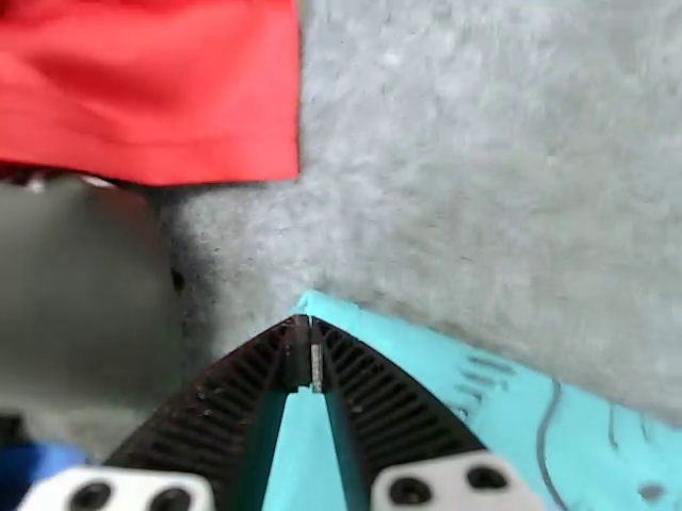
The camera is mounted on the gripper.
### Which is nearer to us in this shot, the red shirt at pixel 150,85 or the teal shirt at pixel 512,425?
The red shirt.

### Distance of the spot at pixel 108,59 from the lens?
14.4 cm.

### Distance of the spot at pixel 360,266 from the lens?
16.7 cm.

